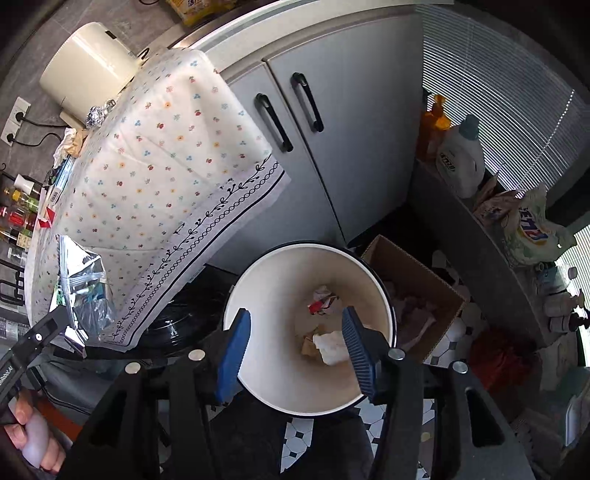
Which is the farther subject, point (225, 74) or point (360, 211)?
point (360, 211)

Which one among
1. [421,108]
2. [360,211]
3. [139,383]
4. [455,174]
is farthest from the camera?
[360,211]

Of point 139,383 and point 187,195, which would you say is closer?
point 139,383

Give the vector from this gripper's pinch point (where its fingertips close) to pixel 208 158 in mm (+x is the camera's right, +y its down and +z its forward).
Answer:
(-115, -161, 137)

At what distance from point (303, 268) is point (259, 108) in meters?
0.265

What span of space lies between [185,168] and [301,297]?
1.112ft

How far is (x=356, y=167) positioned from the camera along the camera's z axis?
0.504m

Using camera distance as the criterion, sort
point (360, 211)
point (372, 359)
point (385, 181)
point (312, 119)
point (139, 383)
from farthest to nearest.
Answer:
point (360, 211) → point (385, 181) → point (312, 119) → point (372, 359) → point (139, 383)

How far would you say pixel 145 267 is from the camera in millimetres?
351

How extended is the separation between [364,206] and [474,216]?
363 mm

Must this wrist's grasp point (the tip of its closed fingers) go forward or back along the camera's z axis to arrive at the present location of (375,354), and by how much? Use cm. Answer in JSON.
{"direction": "back", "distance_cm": 5.0}

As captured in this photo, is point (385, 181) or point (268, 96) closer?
point (268, 96)

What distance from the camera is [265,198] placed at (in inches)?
15.79

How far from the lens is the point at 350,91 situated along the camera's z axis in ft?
1.003

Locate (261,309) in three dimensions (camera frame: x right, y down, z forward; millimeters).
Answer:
(-60, 101, 395)

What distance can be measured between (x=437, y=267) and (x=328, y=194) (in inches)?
25.05

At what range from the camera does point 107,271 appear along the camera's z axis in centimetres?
29.2

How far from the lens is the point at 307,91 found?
26.1 cm

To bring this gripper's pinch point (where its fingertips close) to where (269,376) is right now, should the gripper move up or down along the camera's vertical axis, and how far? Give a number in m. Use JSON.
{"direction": "down", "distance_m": 0.167}

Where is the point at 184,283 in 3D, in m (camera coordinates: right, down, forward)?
(-0.246, 0.067, 0.460)

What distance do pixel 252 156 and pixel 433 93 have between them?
56.3 centimetres

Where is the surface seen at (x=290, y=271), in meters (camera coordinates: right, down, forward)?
(-0.007, 0.031, 0.384)

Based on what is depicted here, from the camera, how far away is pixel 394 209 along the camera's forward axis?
2.897 ft

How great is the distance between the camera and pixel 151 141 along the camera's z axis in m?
0.201

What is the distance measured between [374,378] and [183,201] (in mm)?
321

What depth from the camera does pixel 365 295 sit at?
0.303 metres

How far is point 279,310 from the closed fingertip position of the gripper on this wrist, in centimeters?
33.1
